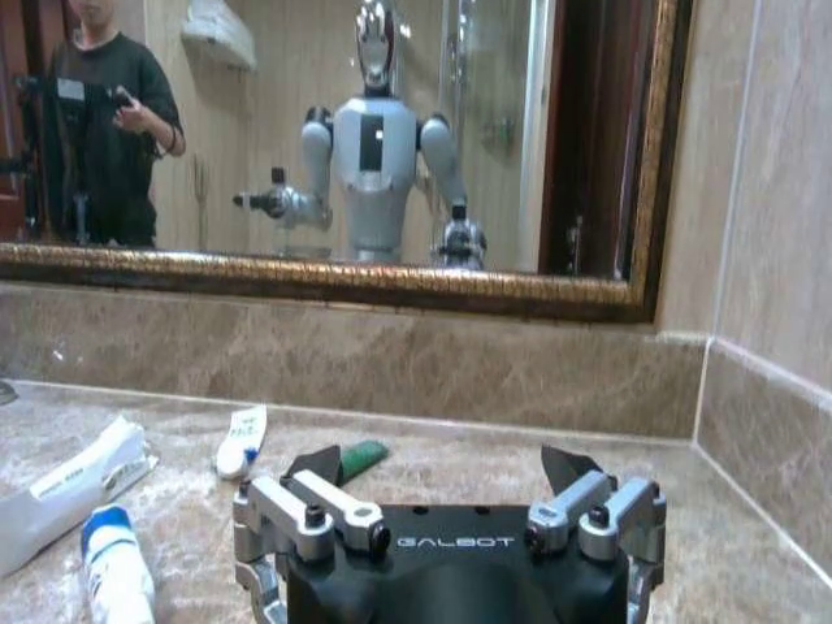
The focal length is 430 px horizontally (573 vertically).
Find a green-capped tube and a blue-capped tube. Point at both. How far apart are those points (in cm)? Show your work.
Green-capped tube: pixel (358, 455), depth ≈ 52.5 cm
Blue-capped tube: pixel (116, 560), depth ≈ 32.5 cm
Offset in the image plane ≈ 15.8 cm
Depth offset = 52.5 − 32.5 = 20.0 cm
Distance = √(offset in the image plane² + depth offset²) = √(15.8² + 20.0²) = 25.5 cm
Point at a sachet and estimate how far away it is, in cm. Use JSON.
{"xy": [65, 488], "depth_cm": 40.3}
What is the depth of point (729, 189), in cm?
58.4
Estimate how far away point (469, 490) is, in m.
0.50
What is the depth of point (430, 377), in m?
0.64
